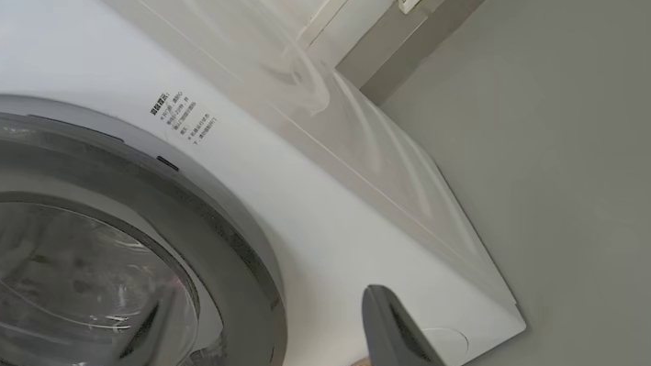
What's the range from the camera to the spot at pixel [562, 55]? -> It's about 87 cm away.
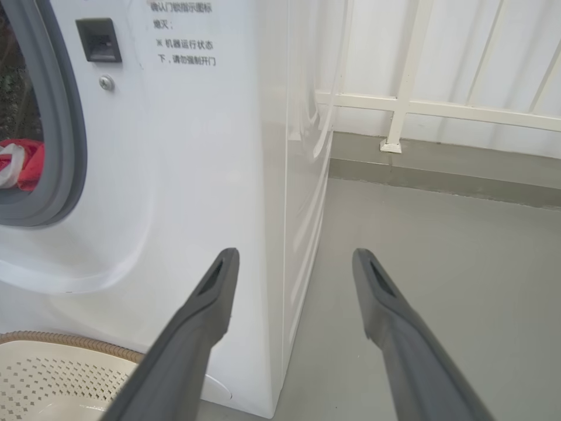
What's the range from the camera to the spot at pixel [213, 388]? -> It's about 37 cm away.
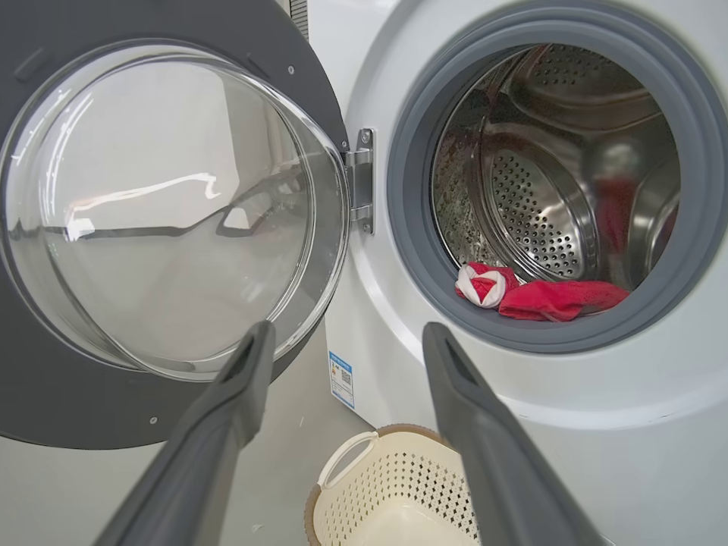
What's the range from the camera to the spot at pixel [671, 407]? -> It's about 33 cm away.
